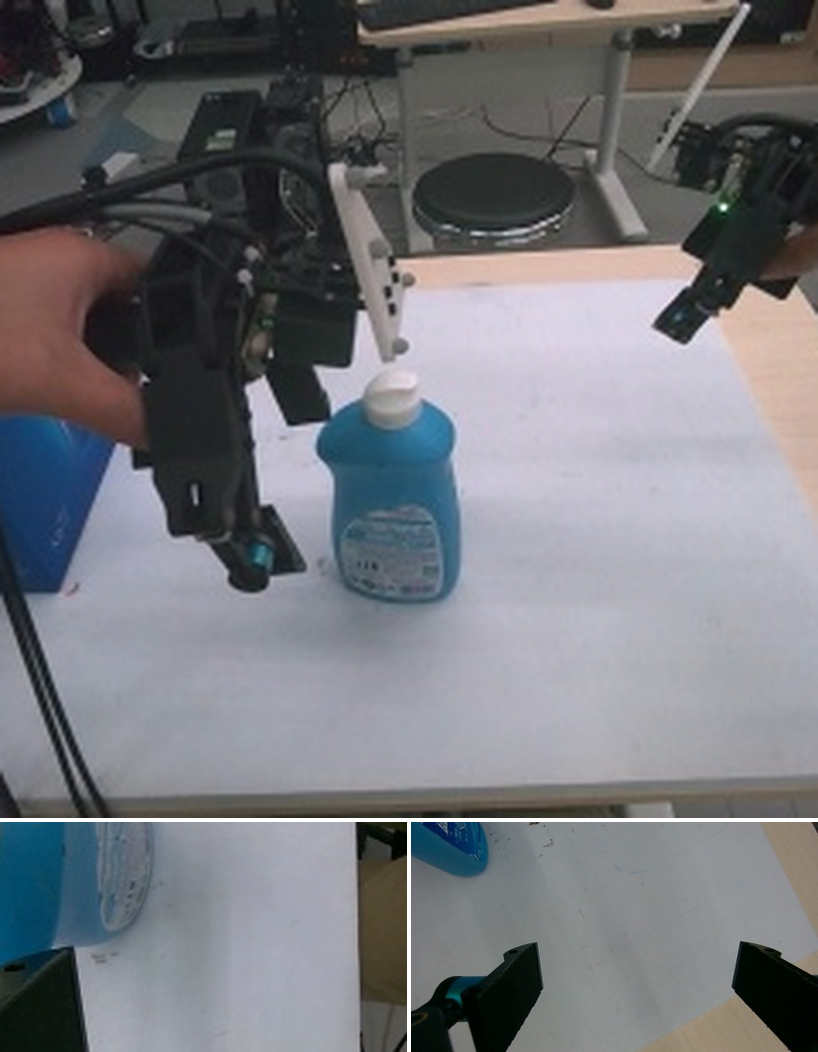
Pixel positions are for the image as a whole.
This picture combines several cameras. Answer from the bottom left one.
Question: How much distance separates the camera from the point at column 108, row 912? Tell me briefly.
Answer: 22.2 cm or so.

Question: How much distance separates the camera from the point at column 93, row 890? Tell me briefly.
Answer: 18.8 cm or so.

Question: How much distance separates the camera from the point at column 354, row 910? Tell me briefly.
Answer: 29.8 cm or so.

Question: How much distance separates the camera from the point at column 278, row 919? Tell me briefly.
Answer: 30.2 cm or so.

